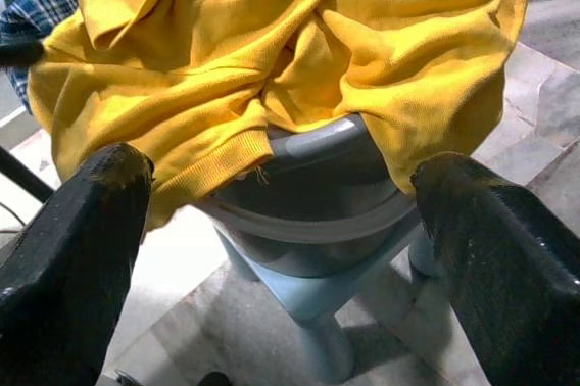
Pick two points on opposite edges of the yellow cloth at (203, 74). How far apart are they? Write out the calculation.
True size ≈ 27.5 cm
Edge pixels: (31, 74), (502, 74)
Size in pixels = 502 - 31 = 471 px
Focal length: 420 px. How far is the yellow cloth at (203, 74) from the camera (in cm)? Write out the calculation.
Depth = focal length · true size / size in pixels = 420 · 27.5 / 471 = 24.5 cm
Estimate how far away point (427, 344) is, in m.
0.677
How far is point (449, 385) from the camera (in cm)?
64.0
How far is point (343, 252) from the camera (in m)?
0.455
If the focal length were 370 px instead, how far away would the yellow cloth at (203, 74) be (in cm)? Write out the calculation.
Depth = focal length · true size / size in pixels = 370 · 27.5 / 471 = 21.6 cm
